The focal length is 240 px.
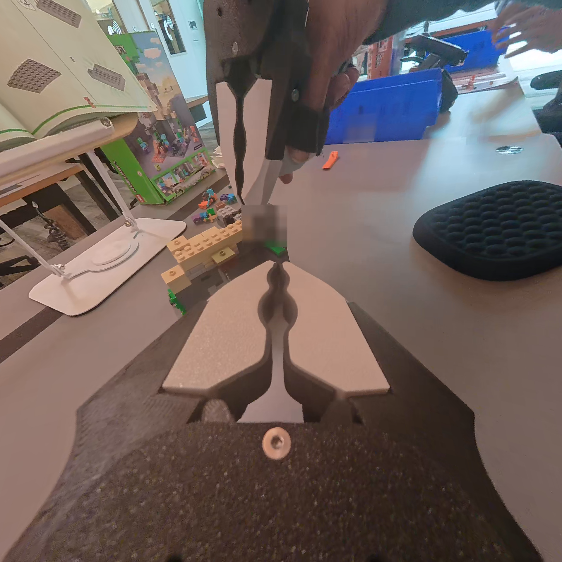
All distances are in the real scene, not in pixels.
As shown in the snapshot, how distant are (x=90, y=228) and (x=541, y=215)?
2.159 metres

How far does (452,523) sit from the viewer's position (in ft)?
0.130

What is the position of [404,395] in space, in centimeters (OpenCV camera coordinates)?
(3.3, 3.0, 6.3)

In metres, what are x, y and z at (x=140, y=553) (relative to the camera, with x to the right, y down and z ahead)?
(-0.021, 0.042, 0.036)

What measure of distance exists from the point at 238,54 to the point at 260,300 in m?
0.151

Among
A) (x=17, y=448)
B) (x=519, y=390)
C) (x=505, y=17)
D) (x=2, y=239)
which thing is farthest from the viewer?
(x=2, y=239)

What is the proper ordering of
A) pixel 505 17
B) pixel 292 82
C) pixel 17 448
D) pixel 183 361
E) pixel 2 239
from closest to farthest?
pixel 183 361
pixel 292 82
pixel 17 448
pixel 505 17
pixel 2 239

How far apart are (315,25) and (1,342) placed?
1.552ft

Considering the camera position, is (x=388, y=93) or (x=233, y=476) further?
(x=388, y=93)

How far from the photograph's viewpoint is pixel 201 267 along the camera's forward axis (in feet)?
0.637

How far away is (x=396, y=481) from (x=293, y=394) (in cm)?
3.5

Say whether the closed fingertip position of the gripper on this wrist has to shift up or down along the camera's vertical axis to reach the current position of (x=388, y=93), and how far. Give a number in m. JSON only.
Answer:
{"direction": "up", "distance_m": 0.372}

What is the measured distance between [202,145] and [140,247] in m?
0.338

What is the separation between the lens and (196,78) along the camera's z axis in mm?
4624

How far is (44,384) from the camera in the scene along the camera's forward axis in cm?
24.3

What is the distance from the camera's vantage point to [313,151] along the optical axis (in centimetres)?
17.1

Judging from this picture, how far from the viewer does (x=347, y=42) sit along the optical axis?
0.149 metres

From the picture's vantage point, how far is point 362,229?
32.6cm

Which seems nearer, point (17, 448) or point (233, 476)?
point (233, 476)

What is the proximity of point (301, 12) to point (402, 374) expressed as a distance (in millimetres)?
169

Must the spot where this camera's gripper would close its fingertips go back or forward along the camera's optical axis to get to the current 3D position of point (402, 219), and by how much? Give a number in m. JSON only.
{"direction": "forward", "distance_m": 0.181}

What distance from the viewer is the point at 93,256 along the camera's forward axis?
0.395 metres

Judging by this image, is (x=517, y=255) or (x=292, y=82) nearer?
(x=292, y=82)

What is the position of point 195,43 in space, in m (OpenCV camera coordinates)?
(-1.625, -4.494, 4.461)

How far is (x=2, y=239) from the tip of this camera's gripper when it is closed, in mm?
3466

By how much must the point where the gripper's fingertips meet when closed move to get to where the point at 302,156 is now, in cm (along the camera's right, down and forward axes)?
(1.8, -8.6, 3.6)

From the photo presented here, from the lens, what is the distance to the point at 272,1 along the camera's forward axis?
116mm
